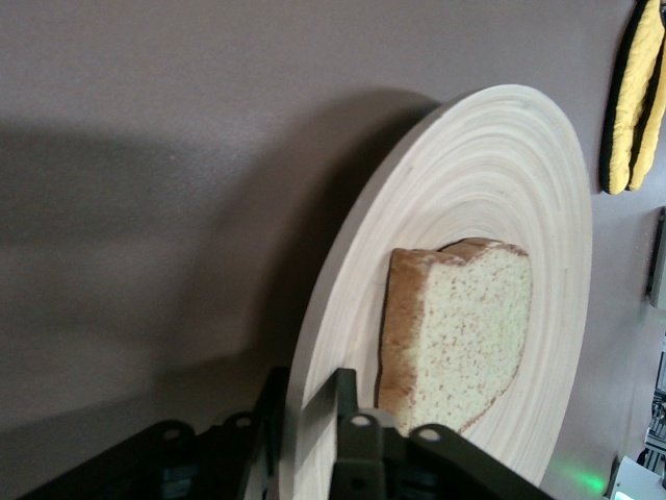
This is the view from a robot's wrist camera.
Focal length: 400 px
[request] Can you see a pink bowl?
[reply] no
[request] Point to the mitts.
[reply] [632, 99]
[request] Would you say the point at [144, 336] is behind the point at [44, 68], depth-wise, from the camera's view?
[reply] yes
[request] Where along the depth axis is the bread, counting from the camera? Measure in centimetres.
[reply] 21.0 cm
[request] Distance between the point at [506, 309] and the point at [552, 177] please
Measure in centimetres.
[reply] 10.0 cm
